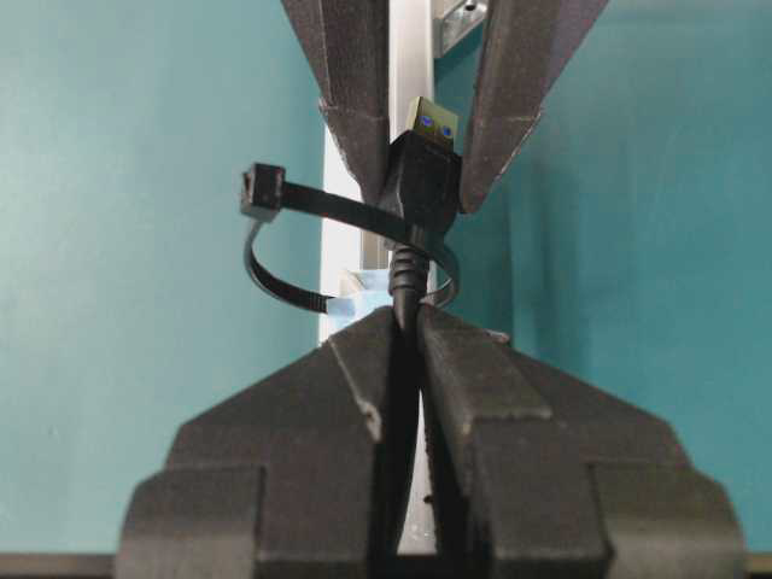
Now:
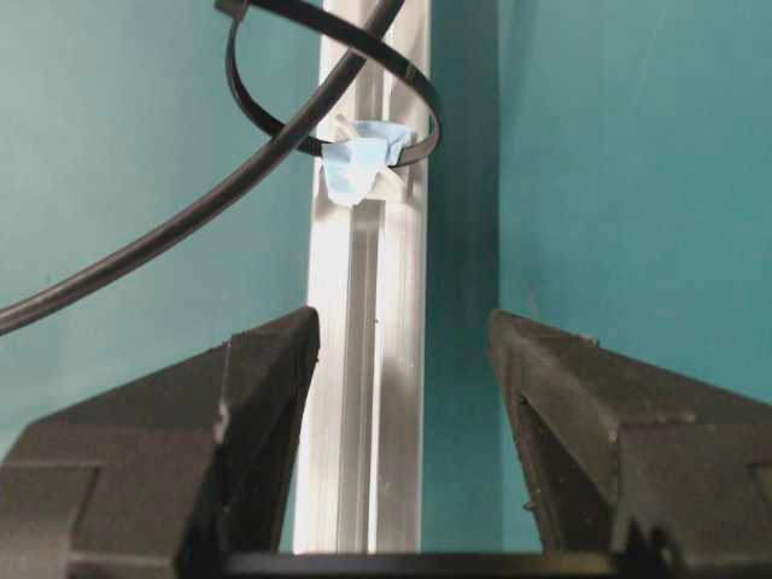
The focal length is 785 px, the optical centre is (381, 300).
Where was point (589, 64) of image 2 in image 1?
[599, 191]
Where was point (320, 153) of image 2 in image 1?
[324, 310]
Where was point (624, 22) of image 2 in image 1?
[633, 146]
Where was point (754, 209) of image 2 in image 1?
out of view
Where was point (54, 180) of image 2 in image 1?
[57, 328]
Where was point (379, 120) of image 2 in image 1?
[384, 268]
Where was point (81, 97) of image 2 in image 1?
[84, 240]
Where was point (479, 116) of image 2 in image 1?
[489, 248]
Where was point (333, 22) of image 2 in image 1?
[330, 208]
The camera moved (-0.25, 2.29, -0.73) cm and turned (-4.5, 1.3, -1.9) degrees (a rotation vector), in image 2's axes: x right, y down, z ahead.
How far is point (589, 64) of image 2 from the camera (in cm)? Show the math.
Same point in image 1: (599, 191)
Lens distortion: small
Corrected for the turn = (599, 191) rotated by (4.5, -1.3, 1.9) degrees = (587, 135)
Shift in y = 135 − 64 = 71 px
Pixels from centre = 135 − 300 = -165 px
Depth = (focal length × move down − pixels from centre × move ahead) ÷ shift = (785 × 2.29 − (-165) × (-0.73)) ÷ 71 = (1797.65 − 120.45) ÷ 71 = 1677.2 ÷ 71 = 23.6 cm
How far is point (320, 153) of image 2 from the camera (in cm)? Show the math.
Same point in image 1: (324, 310)
Lens distortion: small
Corrected for the turn = (324, 310) rotated by (4.5, -1.3, 1.9) degrees = (307, 246)
Shift in y = 246 − 153 = 93 px
Pixels from centre = 246 − 300 = -54 px
Depth = (focal length × move down − pixels from centre × move ahead) ÷ shift = (785 × 2.29 − (-54) × (-0.73)) ÷ 93 = (1797.65 − 39.42) ÷ 93 = 1758.23 ÷ 93 = 18.9 cm
